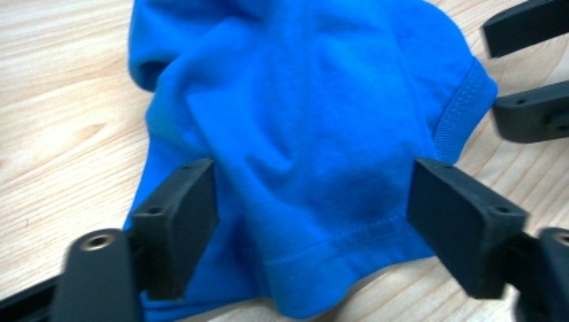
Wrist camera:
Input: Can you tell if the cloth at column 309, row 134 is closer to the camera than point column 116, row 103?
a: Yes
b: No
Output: a
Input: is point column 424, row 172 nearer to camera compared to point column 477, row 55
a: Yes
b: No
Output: a
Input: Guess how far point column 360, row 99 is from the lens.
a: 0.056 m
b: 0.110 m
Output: b
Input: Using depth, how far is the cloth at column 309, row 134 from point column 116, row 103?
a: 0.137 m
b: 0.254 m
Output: a
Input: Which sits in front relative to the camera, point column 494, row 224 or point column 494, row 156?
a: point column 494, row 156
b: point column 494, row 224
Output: b
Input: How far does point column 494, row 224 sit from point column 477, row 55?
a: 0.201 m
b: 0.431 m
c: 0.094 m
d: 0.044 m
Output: a
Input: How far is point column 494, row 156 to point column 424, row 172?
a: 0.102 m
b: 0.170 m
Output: a
